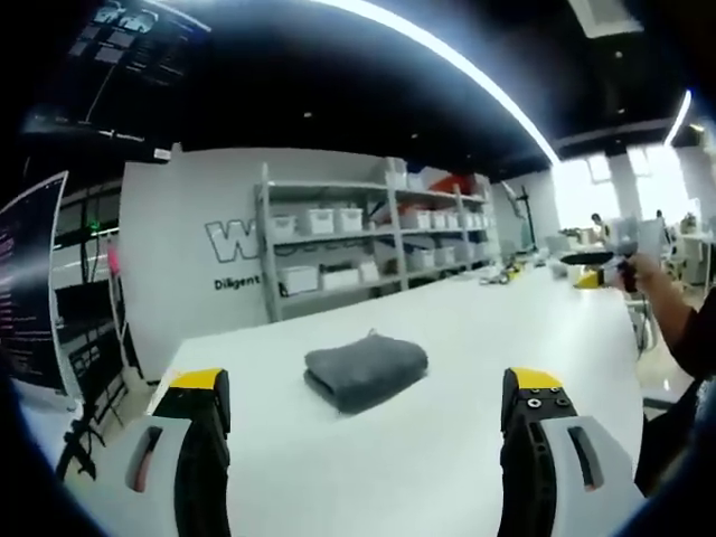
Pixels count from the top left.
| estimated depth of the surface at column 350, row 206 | 10.6ft. |
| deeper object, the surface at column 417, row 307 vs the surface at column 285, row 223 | The surface at column 285, row 223. |
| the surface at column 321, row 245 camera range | 9.8ft. |
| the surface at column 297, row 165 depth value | 9.4ft. |
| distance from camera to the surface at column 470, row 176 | 15.7ft. |
